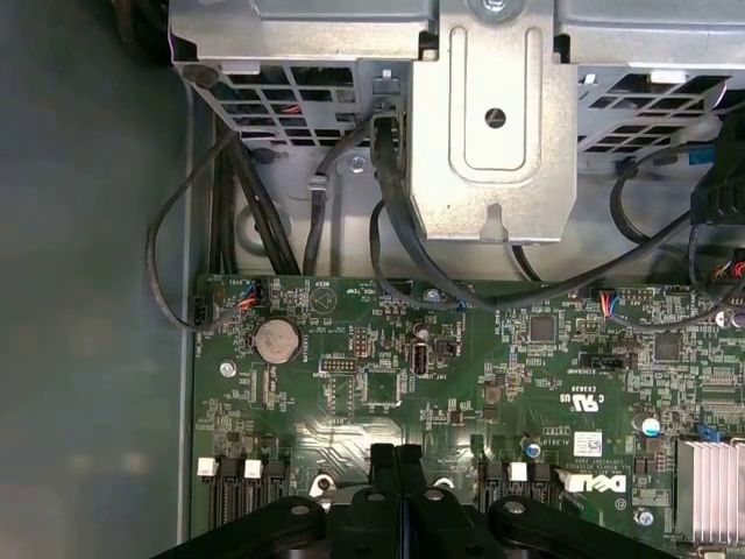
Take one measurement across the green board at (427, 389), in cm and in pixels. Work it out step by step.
Real size ≈ 23.6 cm
Edge pixels: (196, 355), (695, 430)
Apparent size = √((695 − 196)² + (430 − 355)²) = 505 px
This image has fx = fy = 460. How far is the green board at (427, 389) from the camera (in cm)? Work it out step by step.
Depth = focal length × real size / apparent size = 460 × 23.6 / 505 = 21.5 cm
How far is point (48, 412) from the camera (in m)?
0.12
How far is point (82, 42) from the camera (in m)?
0.13
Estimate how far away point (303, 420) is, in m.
0.21
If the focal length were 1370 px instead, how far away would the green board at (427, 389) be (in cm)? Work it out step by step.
Depth = focal length × real size / apparent size = 1370 × 23.6 / 505 = 64.0 cm
